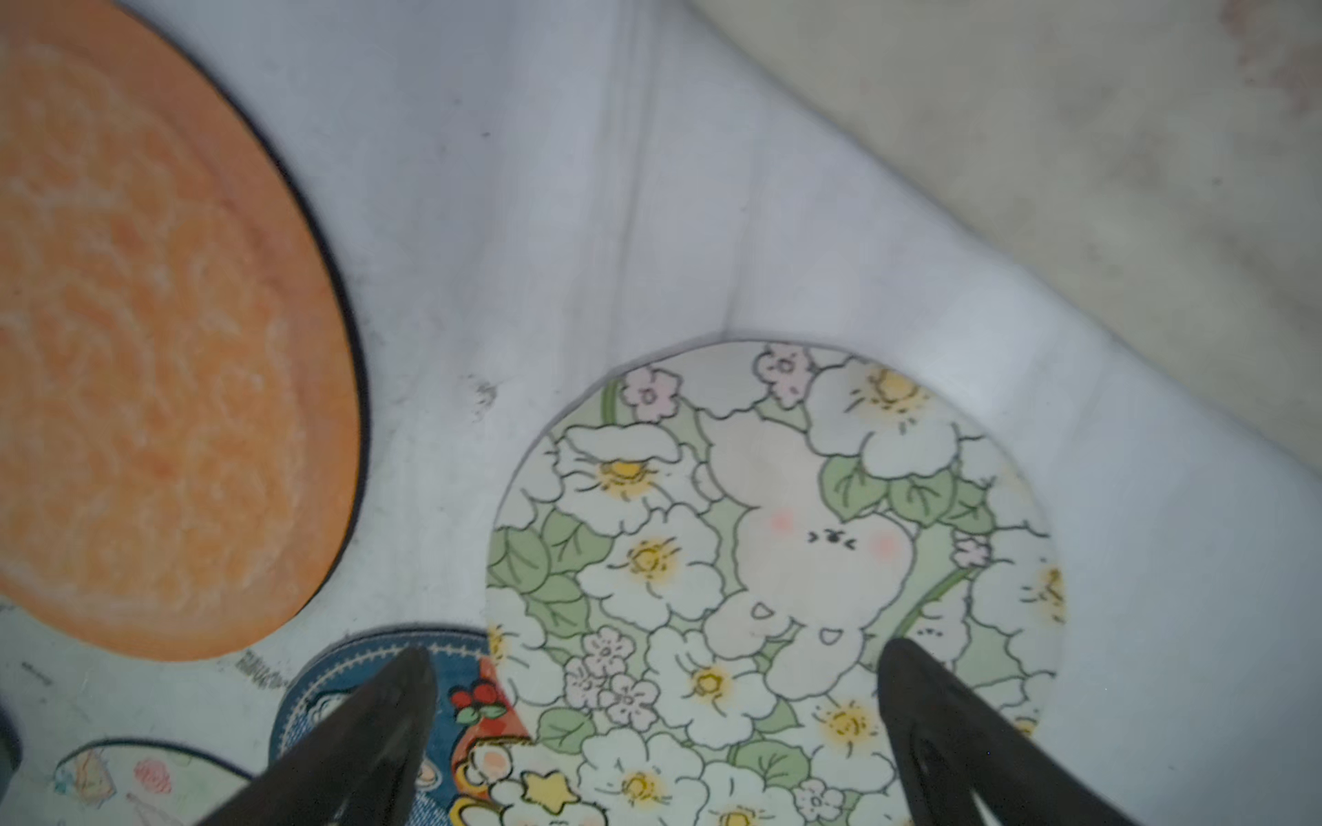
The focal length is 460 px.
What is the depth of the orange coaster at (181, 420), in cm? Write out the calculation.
Actual size ≈ 20.5 cm
Edges: (181, 55), (181, 659)
Size in pixels = 659 − 55 = 604 px
Depth = focal length × actual size ÷ size in pixels = 460 × 20.5 ÷ 604 = 15.6 cm
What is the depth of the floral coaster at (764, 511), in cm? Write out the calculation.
Actual size ≈ 18.5 cm
Edges: (488, 584), (1061, 584)
Size in pixels = 1061 − 488 = 573 px
Depth = focal length × actual size ÷ size in pixels = 460 × 18.5 ÷ 573 = 14.9 cm
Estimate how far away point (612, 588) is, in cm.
15.9
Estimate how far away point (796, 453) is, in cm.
14.0
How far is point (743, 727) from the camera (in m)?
0.167
